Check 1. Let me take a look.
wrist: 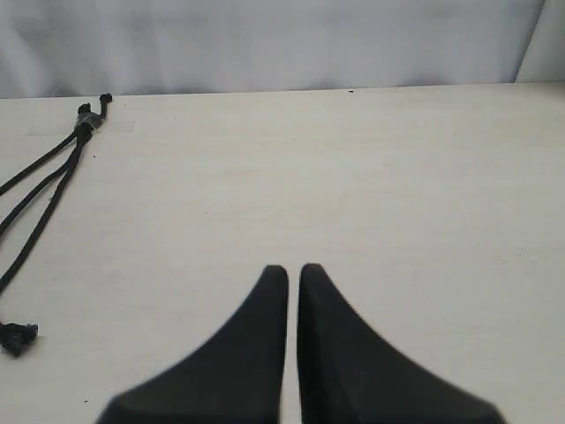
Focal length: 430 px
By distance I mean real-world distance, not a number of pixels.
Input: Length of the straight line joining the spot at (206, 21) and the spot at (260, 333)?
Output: 62.5 centimetres
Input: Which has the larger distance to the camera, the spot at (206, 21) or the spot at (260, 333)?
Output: the spot at (206, 21)
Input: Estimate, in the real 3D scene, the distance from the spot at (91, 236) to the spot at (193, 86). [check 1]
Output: 35.2 centimetres
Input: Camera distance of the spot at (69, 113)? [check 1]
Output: 64.0 centimetres
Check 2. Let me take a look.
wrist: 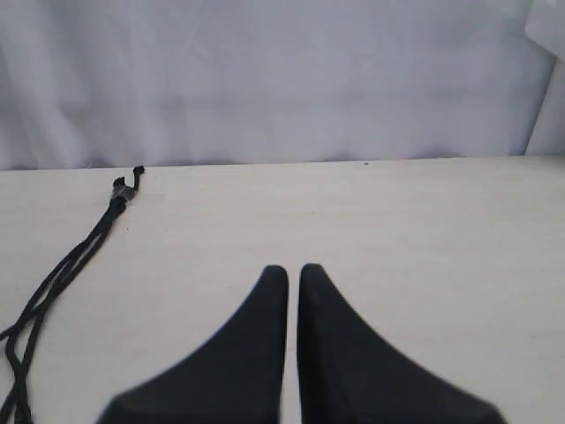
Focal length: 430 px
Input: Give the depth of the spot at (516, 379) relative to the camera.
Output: 36.8 centimetres
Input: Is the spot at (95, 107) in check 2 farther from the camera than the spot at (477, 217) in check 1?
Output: yes
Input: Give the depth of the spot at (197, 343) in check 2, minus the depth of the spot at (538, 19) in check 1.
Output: -25.3 centimetres
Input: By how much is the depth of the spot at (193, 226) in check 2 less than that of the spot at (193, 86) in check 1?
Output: 11.3 centimetres
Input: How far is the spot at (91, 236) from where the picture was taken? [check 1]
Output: 41.9 centimetres
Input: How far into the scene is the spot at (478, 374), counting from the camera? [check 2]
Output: 37.3 centimetres
